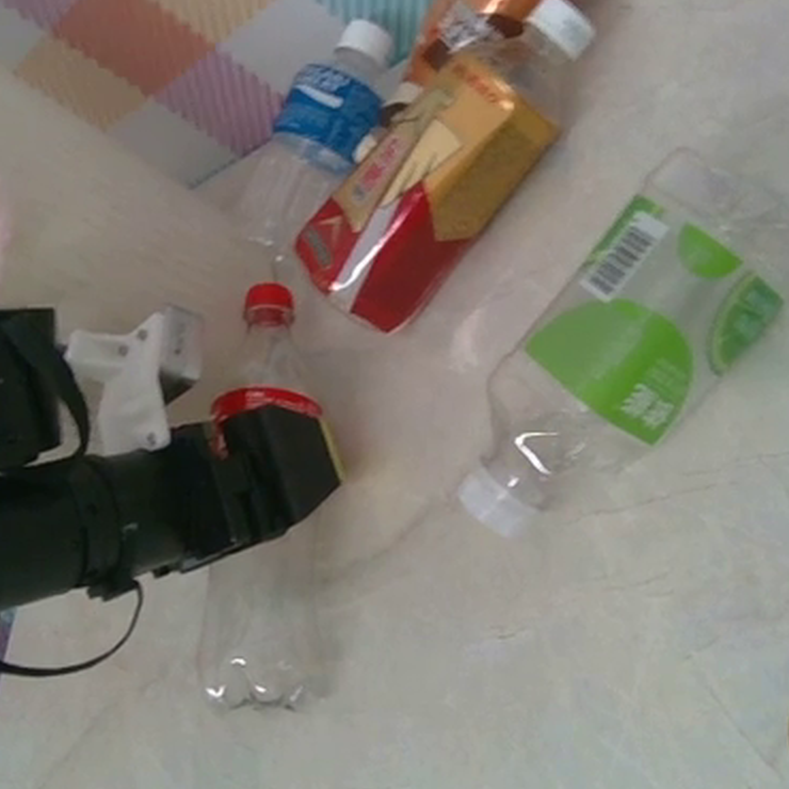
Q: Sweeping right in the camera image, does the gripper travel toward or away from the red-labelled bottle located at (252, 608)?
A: away from
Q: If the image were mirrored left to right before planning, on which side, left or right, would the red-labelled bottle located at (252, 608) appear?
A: right
